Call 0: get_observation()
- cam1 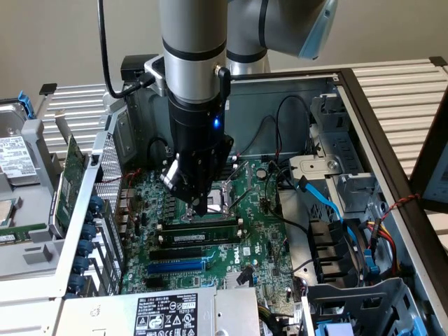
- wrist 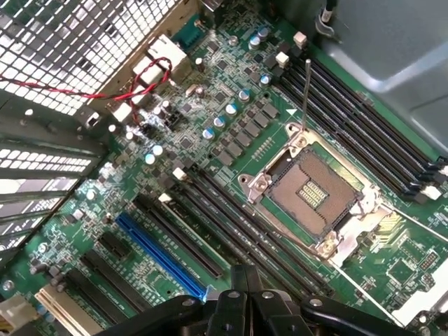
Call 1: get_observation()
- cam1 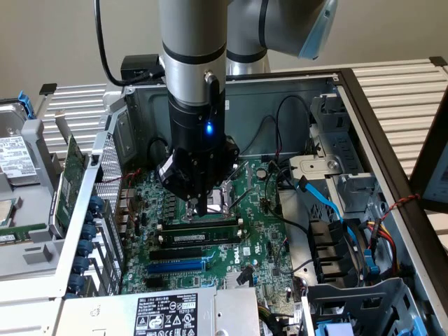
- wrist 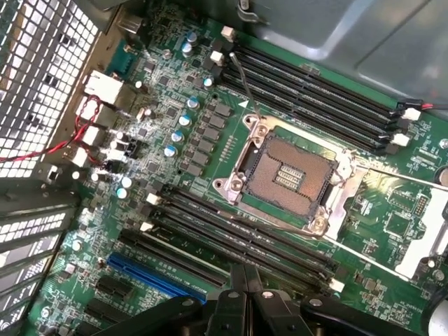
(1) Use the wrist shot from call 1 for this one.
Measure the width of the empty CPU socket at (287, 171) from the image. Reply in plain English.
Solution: The physical width of the empty CPU socket at (287, 171) comes out to 5.7 cm.
